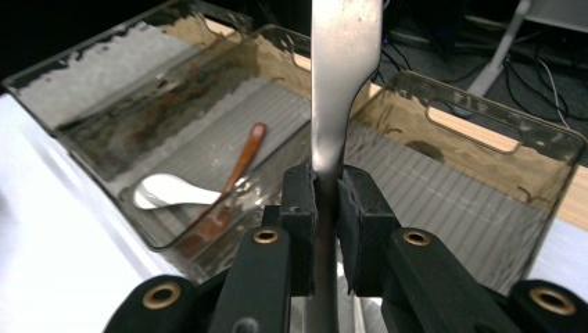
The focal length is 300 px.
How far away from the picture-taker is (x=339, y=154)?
98mm

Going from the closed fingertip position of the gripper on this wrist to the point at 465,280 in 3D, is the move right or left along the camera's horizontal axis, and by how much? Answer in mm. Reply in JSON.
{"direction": "right", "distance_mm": 23}

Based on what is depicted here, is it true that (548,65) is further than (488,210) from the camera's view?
Yes

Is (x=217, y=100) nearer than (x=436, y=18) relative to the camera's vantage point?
Yes

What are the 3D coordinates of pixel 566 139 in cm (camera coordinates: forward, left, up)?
(23.0, -21.0, 2.1)

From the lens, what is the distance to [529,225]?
22.5 centimetres

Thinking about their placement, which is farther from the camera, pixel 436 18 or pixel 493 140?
pixel 436 18

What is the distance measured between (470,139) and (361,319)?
194 mm

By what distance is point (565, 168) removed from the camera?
0.754 feet

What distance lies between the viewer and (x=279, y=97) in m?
0.398

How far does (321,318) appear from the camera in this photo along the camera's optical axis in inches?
3.76

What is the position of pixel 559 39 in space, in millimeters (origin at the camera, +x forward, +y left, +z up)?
(1502, -1331, 635)

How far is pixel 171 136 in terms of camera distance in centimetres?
36.1

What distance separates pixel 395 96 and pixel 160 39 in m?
0.363

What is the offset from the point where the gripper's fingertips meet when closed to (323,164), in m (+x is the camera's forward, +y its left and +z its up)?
(-0.014, -0.001, 0.007)

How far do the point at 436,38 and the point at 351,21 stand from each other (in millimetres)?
1579

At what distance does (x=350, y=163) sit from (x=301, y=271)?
24.8 centimetres

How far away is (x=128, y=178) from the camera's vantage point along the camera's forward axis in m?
0.337

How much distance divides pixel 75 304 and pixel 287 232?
27.9cm

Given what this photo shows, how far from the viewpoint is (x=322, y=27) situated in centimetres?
8.7

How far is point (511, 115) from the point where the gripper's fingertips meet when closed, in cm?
22.1

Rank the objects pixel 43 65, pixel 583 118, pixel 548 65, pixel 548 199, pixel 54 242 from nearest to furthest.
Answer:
pixel 548 199
pixel 54 242
pixel 43 65
pixel 583 118
pixel 548 65

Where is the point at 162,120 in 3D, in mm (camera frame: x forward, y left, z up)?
(345, 150, 53)

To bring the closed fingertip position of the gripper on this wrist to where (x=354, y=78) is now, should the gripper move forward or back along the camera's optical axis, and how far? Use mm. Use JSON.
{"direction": "back", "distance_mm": 21}

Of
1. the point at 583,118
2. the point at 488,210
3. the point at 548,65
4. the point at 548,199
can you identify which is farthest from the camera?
the point at 548,65

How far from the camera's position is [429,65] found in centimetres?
151.6

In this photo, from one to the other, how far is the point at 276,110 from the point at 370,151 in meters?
0.132
